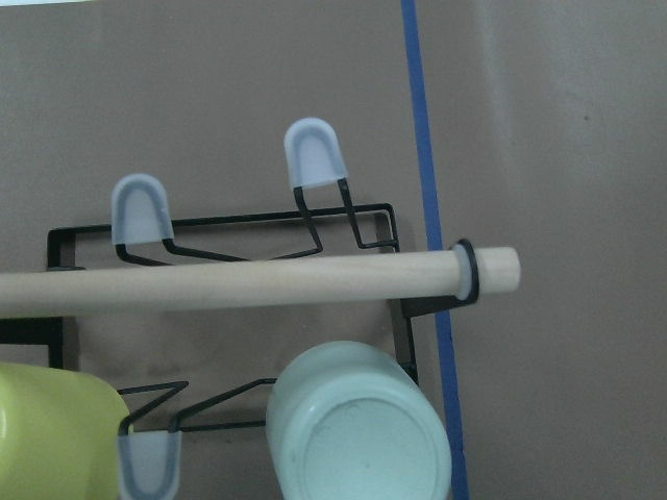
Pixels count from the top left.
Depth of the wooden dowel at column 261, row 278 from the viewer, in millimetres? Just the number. 143
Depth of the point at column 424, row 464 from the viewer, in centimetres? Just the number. 16.1
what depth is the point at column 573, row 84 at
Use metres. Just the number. 0.351
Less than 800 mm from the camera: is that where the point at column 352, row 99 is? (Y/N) Y
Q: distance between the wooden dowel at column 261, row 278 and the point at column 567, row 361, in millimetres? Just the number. 253
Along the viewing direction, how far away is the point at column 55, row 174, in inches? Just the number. 13.4
